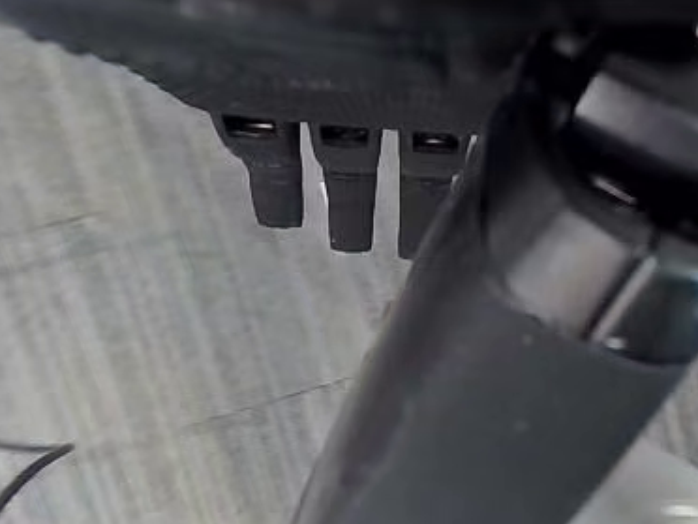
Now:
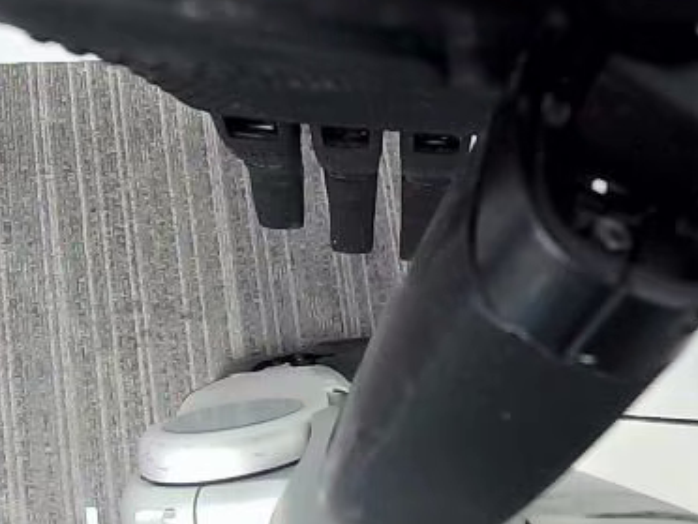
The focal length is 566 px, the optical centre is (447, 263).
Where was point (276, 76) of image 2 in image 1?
on the gripper
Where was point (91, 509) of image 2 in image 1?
hidden
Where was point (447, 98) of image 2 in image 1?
on the gripper
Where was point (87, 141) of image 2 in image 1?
out of view
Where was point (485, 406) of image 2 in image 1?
on the gripper
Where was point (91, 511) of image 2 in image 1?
hidden
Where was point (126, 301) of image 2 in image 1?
hidden
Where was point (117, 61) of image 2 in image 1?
on the gripper
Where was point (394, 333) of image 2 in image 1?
on the gripper
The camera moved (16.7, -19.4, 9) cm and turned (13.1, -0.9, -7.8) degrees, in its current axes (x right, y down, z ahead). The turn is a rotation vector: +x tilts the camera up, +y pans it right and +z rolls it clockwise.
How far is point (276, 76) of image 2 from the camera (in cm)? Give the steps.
In image 1: it moves with the camera, so can't triangulate
Estimated depth: about 6.4 cm
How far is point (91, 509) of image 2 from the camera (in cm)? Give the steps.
In image 1: hidden, so can't triangulate
Estimated depth: about 54.9 cm
